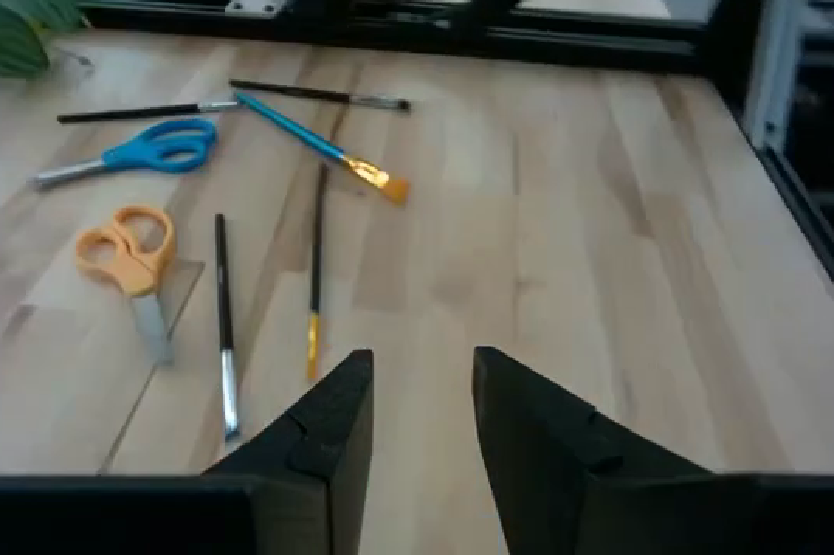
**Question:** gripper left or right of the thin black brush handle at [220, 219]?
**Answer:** right

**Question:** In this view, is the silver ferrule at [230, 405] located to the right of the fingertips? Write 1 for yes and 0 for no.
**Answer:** 0

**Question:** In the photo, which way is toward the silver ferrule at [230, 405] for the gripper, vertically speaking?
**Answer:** down

